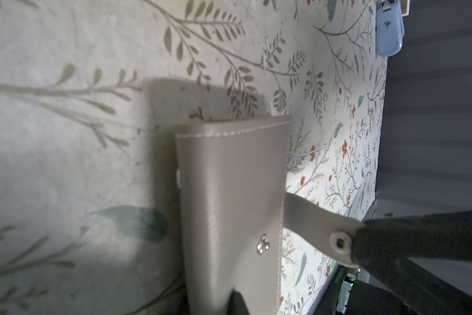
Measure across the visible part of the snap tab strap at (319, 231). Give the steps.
Actual size ≈ 1.8 cm
Edges: (314, 247), (328, 211)
Apparent size = √((328 - 314)² + (247 - 211)²) = 39 px
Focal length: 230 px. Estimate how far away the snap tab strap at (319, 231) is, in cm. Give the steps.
Distance from the camera = focal length × actual size / apparent size = 230 × 1.8 / 39 = 10.6 cm
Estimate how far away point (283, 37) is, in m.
0.132
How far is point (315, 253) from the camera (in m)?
0.224
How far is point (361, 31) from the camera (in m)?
0.258
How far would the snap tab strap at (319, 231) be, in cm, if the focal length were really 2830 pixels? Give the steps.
Distance from the camera = focal length × actual size / apparent size = 2830 × 1.8 / 39 = 130.6 cm
